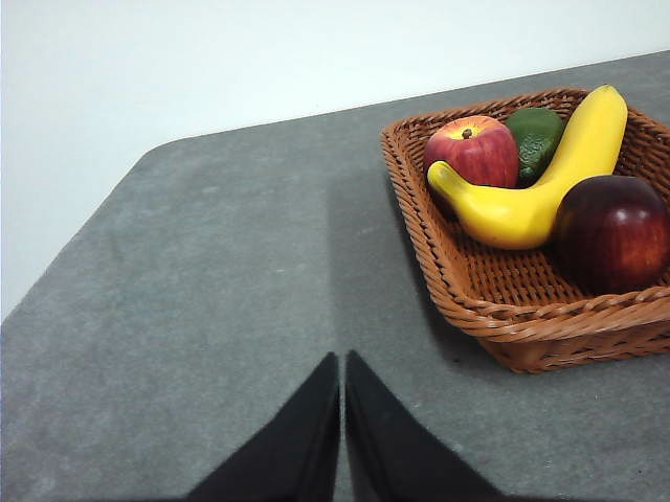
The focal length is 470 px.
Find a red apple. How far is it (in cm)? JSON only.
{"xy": [477, 145], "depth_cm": 33.0}
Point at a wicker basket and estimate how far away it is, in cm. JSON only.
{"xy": [519, 332], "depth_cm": 20.2}
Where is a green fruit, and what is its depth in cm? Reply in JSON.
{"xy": [536, 128], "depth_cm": 37.1}
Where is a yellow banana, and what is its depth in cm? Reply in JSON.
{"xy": [508, 219], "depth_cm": 29.5}
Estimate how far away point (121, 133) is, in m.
0.70
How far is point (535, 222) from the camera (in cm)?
29.6
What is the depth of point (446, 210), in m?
0.35
